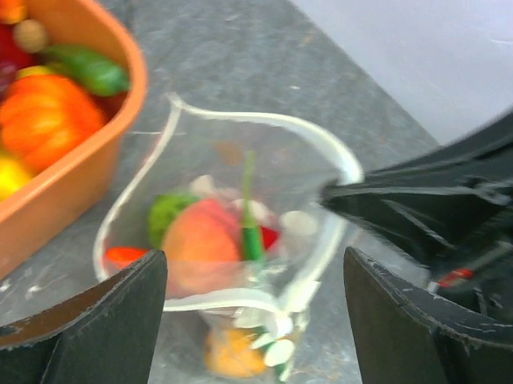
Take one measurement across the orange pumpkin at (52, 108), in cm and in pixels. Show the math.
Real size ≈ 7.1 cm
Edges: (3, 146), (80, 87)
Size in the image = √((80 − 3)² + (146 − 87)²) = 97 px
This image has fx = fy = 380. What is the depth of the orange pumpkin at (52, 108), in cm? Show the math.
Depth = focal length × real size ÷ size in the image = 380 × 7.1 ÷ 97 = 27.8 cm
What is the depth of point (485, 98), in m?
0.596
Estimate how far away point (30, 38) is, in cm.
34.1
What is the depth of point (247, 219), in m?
0.280
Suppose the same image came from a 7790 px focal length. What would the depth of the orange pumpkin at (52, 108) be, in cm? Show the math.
Depth = focal length × real size ÷ size in the image = 7790 × 7.1 ÷ 97 = 570.2 cm
